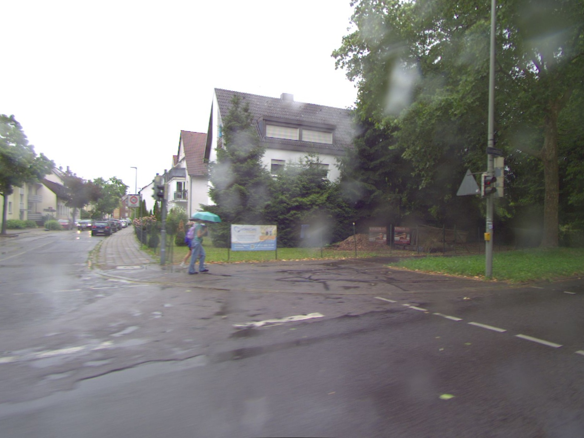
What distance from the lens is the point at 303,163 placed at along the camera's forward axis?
25.1m

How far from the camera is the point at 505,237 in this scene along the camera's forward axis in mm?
29582

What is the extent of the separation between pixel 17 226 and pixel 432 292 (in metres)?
51.4

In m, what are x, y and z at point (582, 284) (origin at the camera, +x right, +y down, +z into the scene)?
(6.88, 1.50, 8.42)

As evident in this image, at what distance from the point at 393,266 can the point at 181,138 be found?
40.6 metres

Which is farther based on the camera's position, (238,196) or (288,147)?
(288,147)

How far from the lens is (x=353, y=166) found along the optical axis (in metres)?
25.2

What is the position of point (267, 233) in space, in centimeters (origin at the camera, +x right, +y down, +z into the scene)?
(-103, 60, 1508)

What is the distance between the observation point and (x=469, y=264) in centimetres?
1065

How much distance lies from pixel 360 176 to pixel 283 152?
635 cm

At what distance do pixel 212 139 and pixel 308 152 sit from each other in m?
9.10

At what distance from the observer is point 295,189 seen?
76.8 ft

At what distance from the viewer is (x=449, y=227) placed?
23957 mm

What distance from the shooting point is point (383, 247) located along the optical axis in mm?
21222

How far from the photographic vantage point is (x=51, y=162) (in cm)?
3319

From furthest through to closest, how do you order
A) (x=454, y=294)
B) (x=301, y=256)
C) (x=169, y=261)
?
(x=301, y=256) → (x=169, y=261) → (x=454, y=294)

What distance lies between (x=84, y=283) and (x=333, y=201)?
1786cm

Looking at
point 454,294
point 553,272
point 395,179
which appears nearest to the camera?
point 454,294

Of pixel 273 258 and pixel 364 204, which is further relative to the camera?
pixel 364 204

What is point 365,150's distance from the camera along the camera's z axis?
2482 centimetres

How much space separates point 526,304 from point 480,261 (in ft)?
14.3

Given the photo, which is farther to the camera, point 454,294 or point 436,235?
point 436,235

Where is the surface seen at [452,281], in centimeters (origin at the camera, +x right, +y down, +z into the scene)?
(394, 148, 876)
